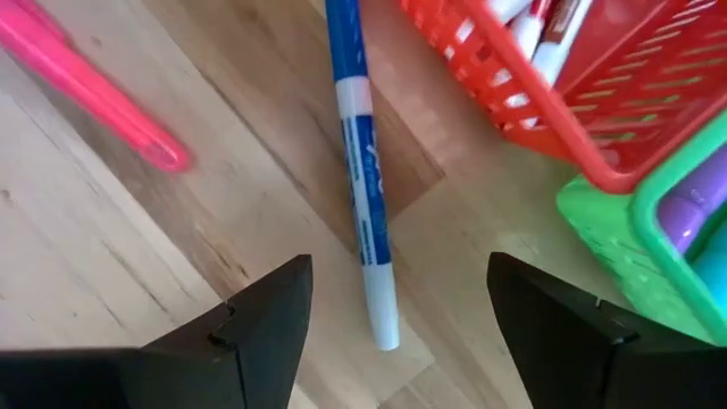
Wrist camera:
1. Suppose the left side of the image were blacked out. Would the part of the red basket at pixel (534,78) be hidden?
No
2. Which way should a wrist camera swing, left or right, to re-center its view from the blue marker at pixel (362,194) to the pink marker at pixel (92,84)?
Left
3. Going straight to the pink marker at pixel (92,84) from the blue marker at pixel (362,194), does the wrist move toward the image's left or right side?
Left
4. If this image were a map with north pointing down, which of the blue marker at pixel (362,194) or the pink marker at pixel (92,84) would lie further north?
The blue marker
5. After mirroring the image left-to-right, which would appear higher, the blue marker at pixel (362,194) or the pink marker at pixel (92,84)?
The pink marker
